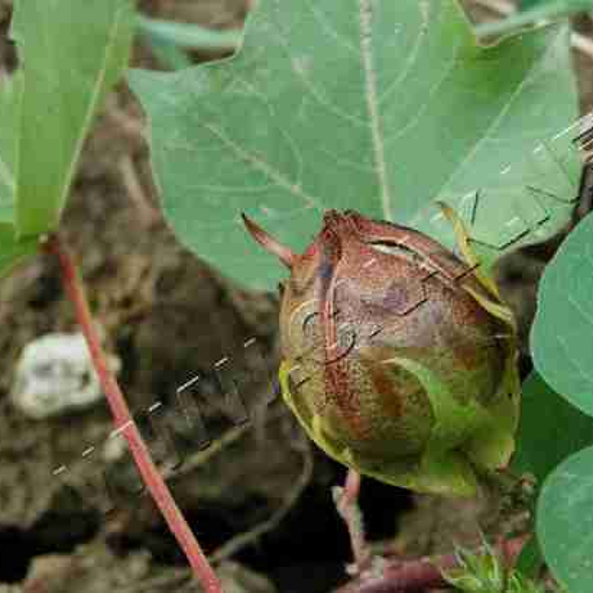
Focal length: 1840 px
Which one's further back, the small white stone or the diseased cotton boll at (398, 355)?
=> The small white stone lies farther out.
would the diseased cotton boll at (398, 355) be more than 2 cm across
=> yes
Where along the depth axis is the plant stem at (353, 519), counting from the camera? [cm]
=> The plant stem at (353, 519) sits about 28.7 cm away.
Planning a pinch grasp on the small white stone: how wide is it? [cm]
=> That'd be about 1.6 cm.
